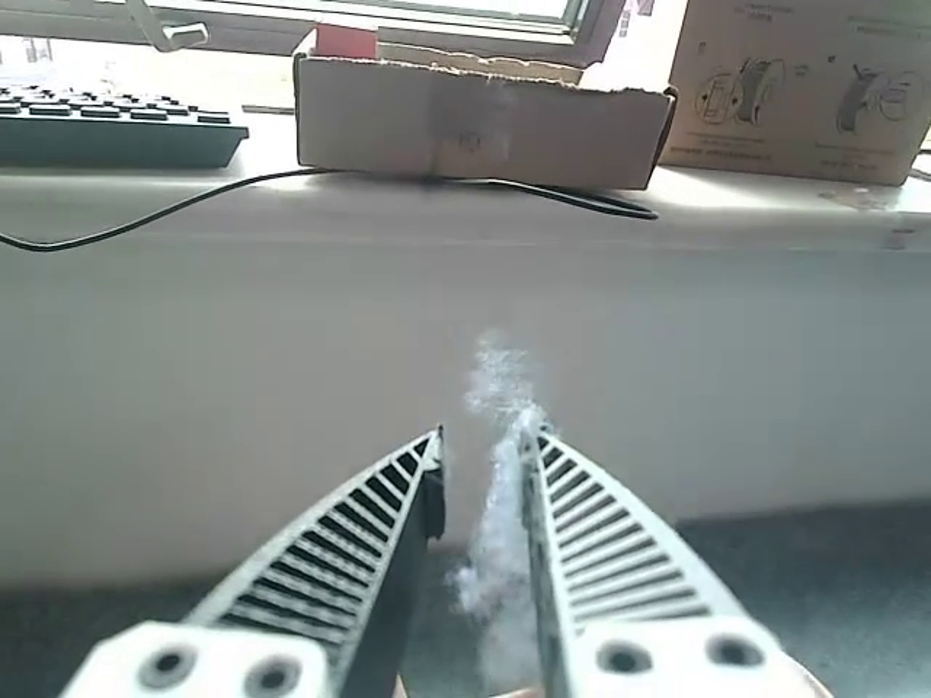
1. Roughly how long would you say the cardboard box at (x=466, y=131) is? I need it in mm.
About 179 millimetres
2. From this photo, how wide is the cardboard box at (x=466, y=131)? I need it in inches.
About 1.9 inches
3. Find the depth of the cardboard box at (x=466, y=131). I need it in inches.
About 12.2 inches
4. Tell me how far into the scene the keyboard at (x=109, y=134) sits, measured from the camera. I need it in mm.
About 291 millimetres
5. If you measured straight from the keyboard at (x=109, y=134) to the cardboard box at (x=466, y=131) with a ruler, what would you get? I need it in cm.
About 15.9 centimetres
